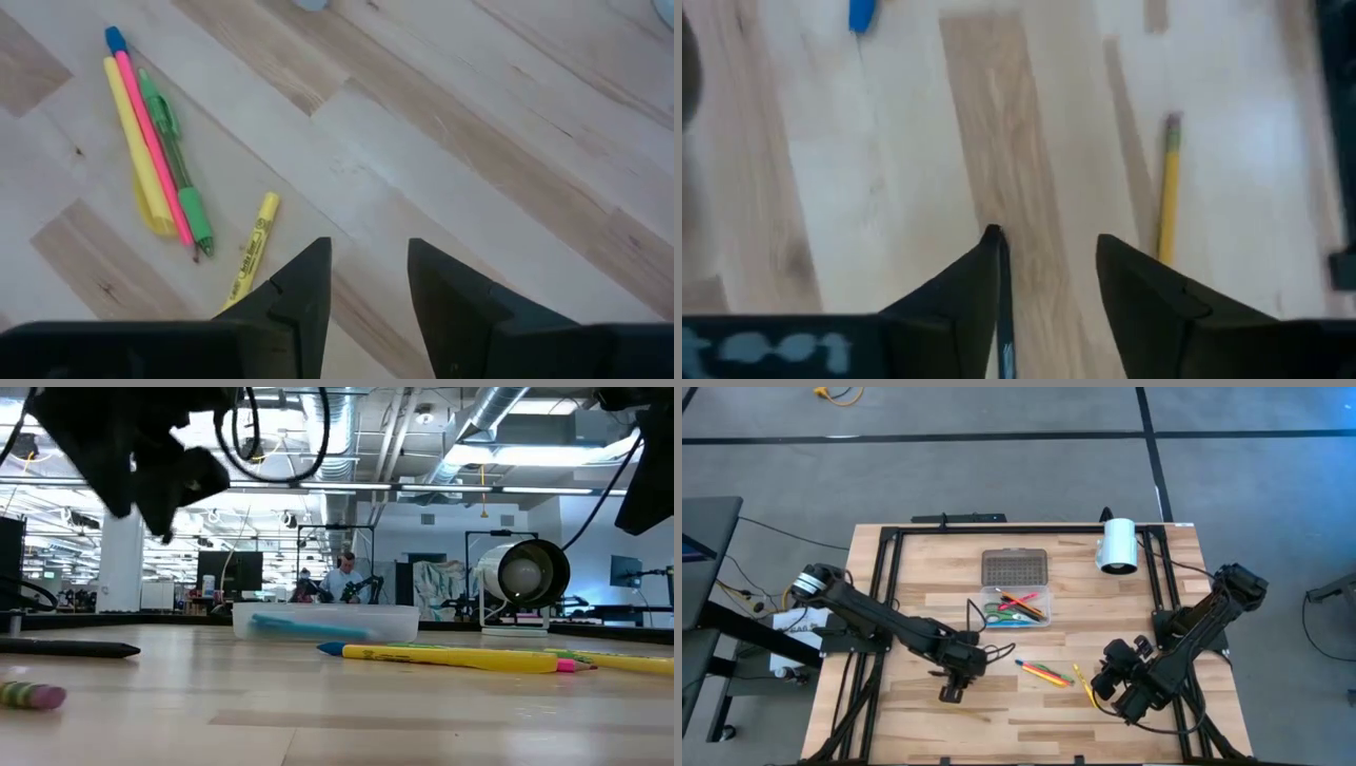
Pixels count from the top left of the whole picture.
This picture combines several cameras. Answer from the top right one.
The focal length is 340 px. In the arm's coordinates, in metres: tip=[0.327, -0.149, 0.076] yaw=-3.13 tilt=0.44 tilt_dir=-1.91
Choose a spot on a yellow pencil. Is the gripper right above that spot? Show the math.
Yellow pencil: at (1167, 189)
Spot straight below the gripper: (1017, 237)
Error right in the image ≈ 0.090 m
Error up in the image ≈ 0.027 m
Image right, in the arm's axes = (cos(yaw), sin(yaw)) = (cos(-3.13), sin(-3.13)) = (-1.000, -0.012)
Image up, in the arm's axes = (-sin(yaw), cos(yaw)) = (0.012, -1.000)
Move = error right × image right + error up × image up = 0.090 × (-1.000, -0.012) + 0.027 × (0.012, -1.000) = (-0.090, -0.028) m
New position = tip + move = (0.327, -0.149) + (-0.090, -0.028) = (0.237, -0.177) m
Distance to move = √((-0.090)² + (-0.028)²) = 0.094 m
Lined up (within 0.02 m)? 0.094 ≥ 0.02, so no
